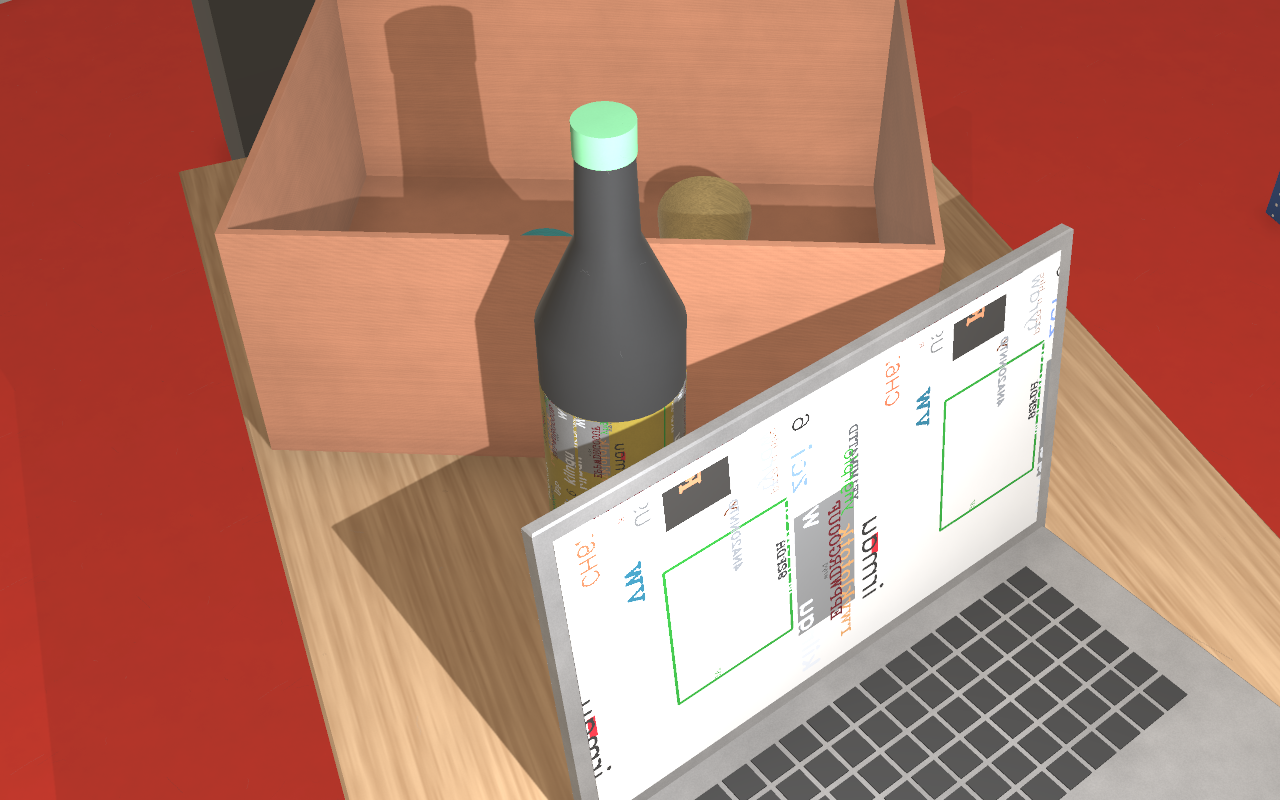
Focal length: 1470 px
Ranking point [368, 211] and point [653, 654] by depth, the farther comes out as point [368, 211].
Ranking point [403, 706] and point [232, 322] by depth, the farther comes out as point [232, 322].
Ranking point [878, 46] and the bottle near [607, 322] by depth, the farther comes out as point [878, 46].
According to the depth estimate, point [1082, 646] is 79.5 cm from the camera.
